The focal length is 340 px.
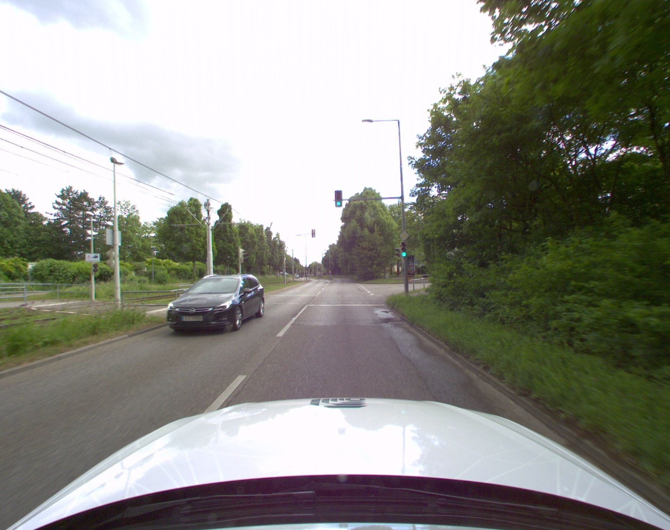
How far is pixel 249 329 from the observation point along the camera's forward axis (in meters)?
9.02

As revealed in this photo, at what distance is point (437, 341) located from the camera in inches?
276

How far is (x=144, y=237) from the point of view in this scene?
75.5m

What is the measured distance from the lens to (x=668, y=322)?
3.65 metres

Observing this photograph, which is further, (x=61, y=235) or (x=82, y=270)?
(x=61, y=235)

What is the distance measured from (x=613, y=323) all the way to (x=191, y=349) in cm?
693

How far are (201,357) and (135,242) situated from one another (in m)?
73.0

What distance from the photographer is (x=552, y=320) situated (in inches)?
204

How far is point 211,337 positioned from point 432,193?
1185cm

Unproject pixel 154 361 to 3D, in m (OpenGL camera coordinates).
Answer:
(-3.12, -1.65, -5.78)

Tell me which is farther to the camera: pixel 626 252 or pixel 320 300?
pixel 320 300

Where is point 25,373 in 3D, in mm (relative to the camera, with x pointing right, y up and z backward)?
(-4781, -1662, -5162)

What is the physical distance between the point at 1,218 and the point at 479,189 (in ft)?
298

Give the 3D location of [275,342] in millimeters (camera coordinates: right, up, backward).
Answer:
(-1307, -1669, -7346)

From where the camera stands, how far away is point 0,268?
2194 cm

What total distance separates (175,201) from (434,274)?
30.5 meters

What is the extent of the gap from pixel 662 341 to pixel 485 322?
3489 mm

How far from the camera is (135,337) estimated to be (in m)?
7.99

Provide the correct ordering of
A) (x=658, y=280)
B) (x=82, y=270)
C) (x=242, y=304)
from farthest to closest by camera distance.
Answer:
(x=82, y=270) > (x=242, y=304) > (x=658, y=280)

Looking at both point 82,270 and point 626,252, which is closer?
point 626,252

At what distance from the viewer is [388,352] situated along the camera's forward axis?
637 centimetres

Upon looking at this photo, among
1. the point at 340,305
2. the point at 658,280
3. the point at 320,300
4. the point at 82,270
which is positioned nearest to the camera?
the point at 658,280

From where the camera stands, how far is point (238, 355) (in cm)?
624
